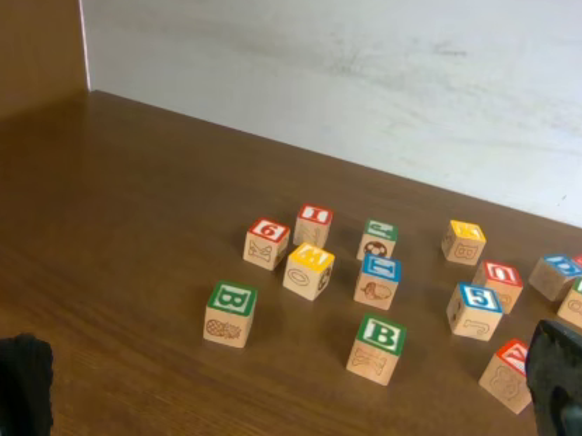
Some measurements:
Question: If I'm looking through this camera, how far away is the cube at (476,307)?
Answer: approximately 35.6cm

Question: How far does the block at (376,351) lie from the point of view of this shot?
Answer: approximately 30.5cm

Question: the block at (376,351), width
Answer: approximately 3.0cm

